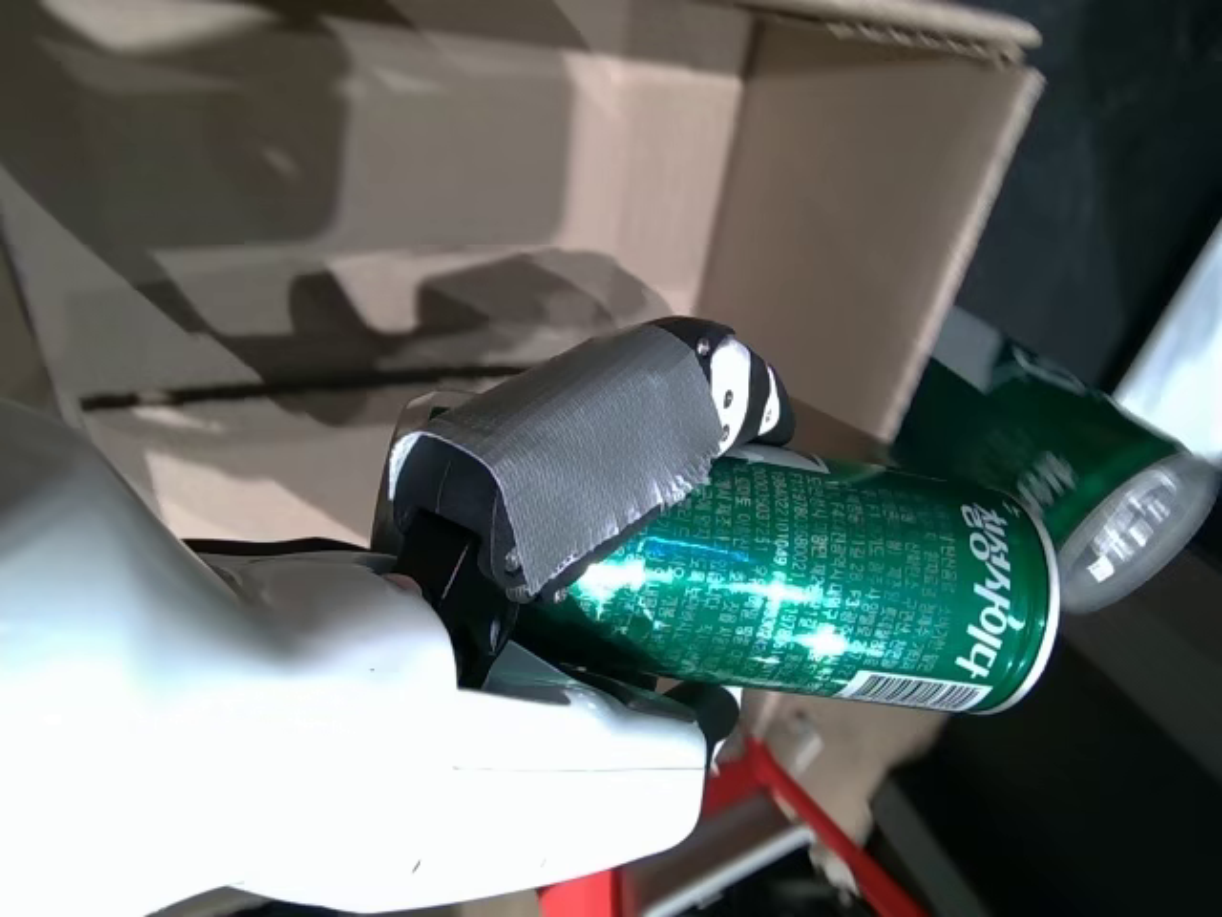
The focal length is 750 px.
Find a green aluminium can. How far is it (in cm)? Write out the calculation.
Position in the image: (804, 574)
Edge pixels: (780, 688), (805, 456)
Size in the image = √((805 − 780)² + (688 − 456)²) = 233 px
Actual size ≈ 4.3 cm
Depth = focal length × actual size / size in the image = 750 × 4.3 / 233 = 13.8 cm
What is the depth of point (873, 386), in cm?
18.5
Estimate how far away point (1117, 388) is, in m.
0.39
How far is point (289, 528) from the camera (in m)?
0.23
